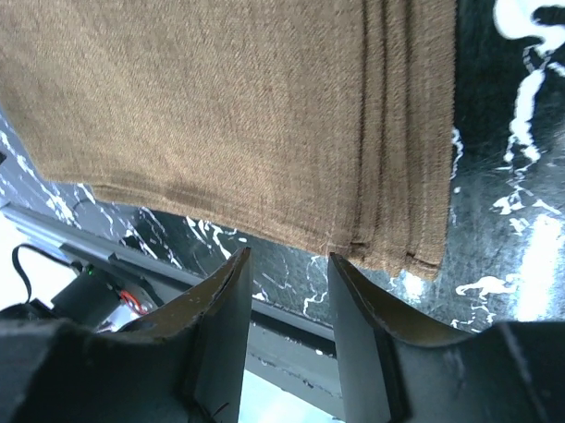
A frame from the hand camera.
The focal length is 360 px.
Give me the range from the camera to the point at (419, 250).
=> The camera sees the point at (419, 250) at a depth of 14.3 cm.
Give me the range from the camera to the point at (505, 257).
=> The camera sees the point at (505, 257) at a depth of 12.6 cm.
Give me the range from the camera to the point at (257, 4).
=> The camera sees the point at (257, 4) at a depth of 11.1 cm.
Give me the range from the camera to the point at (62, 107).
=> The camera sees the point at (62, 107) at a depth of 20.9 cm.
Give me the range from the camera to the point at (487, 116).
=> The camera sees the point at (487, 116) at a depth of 9.9 cm.
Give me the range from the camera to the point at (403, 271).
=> The camera sees the point at (403, 271) at a depth of 15.9 cm.
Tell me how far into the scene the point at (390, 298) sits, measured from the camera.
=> The point at (390, 298) sits 9.3 cm from the camera.
